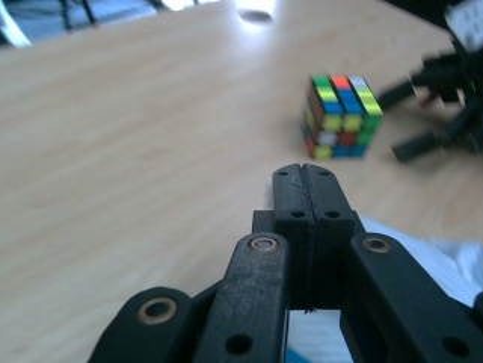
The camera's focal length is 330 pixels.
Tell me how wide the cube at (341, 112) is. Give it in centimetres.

about 6.9 cm

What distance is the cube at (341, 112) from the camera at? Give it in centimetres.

about 28.2 cm

